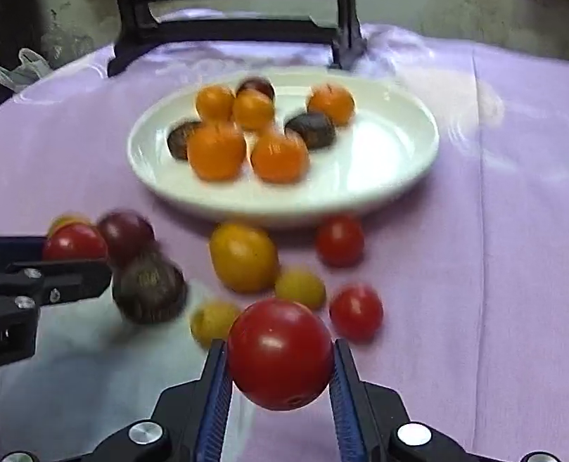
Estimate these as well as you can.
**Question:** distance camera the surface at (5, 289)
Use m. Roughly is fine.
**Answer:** About 0.12 meters from the camera.

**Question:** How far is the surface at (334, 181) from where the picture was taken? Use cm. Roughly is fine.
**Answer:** About 33 centimeters.

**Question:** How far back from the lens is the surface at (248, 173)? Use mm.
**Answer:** Its depth is about 340 millimeters.

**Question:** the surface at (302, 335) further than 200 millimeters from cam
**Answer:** Nope

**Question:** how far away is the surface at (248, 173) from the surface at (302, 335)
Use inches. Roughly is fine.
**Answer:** 10 inches

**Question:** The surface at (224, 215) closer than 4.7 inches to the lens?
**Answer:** Nope

